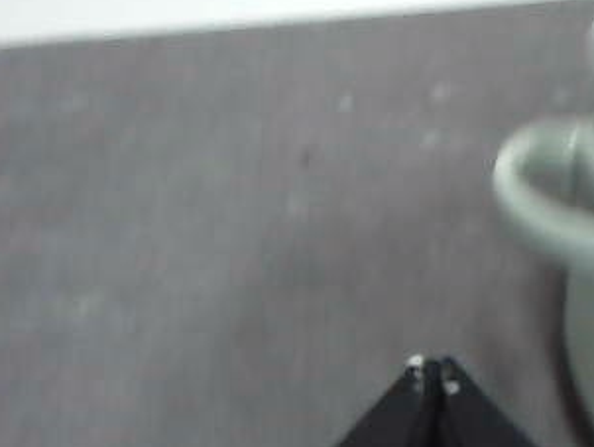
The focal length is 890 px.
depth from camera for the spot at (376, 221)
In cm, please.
Depth: 45.6 centimetres.

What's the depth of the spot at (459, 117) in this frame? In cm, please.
Maybe 55.4 centimetres.

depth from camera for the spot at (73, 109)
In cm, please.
I'd say 63.4 centimetres.

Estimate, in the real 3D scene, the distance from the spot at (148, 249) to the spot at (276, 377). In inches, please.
About 5.0 inches apart.

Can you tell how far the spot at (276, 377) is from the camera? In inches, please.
It's roughly 14.2 inches from the lens.

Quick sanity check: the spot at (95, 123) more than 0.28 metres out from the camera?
Yes

